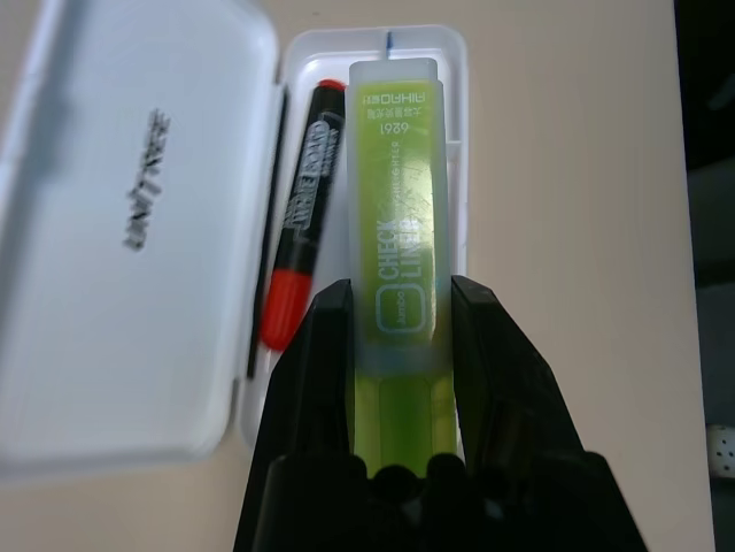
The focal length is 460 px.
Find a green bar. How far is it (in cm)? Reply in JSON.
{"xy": [393, 208], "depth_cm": 11.4}
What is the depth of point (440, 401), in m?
0.109
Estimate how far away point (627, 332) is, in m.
0.183
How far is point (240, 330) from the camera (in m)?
0.185
